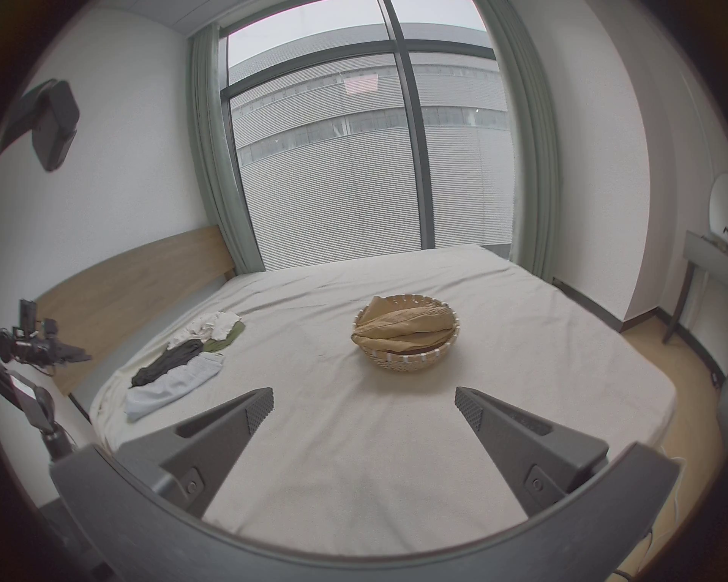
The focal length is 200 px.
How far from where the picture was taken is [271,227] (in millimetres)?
1472

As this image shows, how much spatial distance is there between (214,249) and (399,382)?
1.615 meters

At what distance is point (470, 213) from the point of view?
50.32 inches

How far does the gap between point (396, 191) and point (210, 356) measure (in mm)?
1470

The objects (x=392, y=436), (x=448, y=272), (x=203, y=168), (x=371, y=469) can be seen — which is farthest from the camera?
(x=203, y=168)

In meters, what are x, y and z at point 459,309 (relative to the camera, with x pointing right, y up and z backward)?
(0.321, -0.063, -0.621)

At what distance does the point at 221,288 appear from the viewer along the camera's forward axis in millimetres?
1272

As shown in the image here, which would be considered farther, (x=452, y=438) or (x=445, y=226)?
(x=445, y=226)

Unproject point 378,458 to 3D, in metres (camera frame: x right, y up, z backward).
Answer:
(0.025, -0.279, -0.266)

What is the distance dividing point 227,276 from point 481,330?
5.846ft

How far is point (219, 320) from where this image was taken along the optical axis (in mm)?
704

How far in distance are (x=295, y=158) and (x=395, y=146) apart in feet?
2.458

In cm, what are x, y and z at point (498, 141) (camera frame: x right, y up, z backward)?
(97.5, 108.5, -103.9)

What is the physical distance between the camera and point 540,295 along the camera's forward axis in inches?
23.86

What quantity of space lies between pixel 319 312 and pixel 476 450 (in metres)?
0.653

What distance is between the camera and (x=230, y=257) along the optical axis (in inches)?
57.43

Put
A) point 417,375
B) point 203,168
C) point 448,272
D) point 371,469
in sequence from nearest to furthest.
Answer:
point 371,469 → point 417,375 → point 448,272 → point 203,168

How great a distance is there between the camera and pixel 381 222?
144.3 centimetres

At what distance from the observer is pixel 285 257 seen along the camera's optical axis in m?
1.552

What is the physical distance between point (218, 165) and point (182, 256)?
0.727m

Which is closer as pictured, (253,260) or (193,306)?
(193,306)

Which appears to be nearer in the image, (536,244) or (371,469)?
(371,469)

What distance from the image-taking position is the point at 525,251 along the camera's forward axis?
1.227 metres
